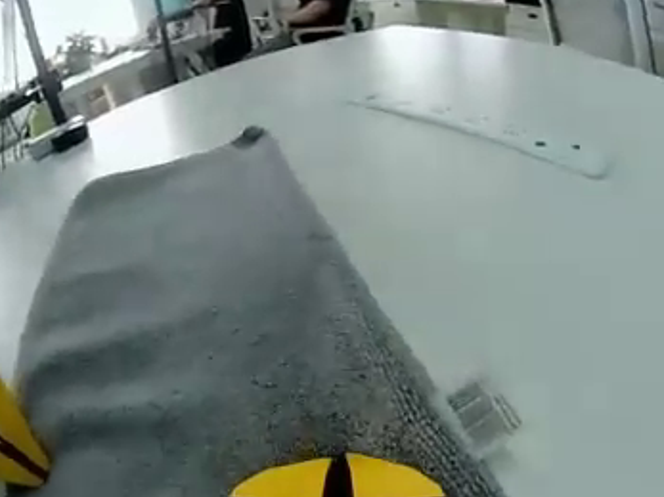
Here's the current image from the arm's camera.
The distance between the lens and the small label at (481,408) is 132 mm.
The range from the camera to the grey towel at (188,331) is 171 mm.
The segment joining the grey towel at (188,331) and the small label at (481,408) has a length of 127 mm.
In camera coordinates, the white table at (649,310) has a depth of 152 mm.
